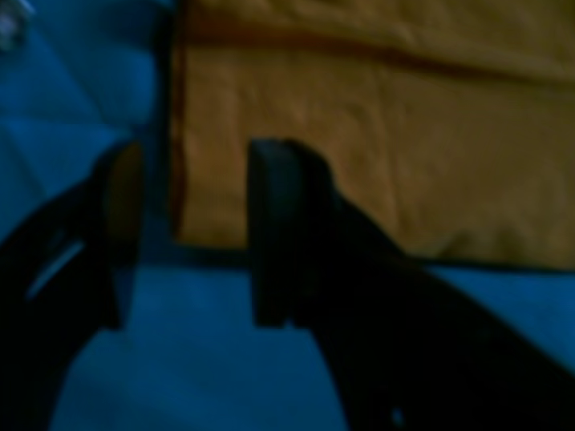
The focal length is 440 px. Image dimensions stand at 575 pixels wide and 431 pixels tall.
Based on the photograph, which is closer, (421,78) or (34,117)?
(34,117)

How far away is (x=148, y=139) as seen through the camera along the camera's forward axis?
0.540ft

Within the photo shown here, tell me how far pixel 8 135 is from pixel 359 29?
0.467ft

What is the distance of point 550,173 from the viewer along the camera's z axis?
0.226 m

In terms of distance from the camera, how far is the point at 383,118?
19.4 centimetres

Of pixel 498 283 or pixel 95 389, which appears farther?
pixel 498 283

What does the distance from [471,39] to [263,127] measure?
11.3 cm

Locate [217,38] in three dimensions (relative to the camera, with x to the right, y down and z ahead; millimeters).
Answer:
(-27, -69, 166)

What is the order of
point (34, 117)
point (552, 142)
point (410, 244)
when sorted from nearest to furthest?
point (34, 117), point (410, 244), point (552, 142)

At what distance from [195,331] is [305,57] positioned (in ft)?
0.390

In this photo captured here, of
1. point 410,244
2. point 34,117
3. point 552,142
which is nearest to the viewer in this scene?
point 34,117

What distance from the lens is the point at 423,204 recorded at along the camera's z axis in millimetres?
193

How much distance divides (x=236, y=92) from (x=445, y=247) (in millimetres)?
108

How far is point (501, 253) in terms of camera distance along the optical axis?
0.697 feet

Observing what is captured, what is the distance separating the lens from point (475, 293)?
0.713ft

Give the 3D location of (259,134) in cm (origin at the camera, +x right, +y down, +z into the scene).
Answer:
(-1.2, -3.1, 16.9)

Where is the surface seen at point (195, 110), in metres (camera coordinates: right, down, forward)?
(-0.035, -0.039, 0.160)

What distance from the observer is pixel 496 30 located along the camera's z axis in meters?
0.227

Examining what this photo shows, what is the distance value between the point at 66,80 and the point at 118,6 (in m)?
0.037

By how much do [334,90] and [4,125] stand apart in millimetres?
130

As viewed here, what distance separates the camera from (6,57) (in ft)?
0.478

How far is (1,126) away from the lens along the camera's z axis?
0.144 metres

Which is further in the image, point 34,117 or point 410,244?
point 410,244
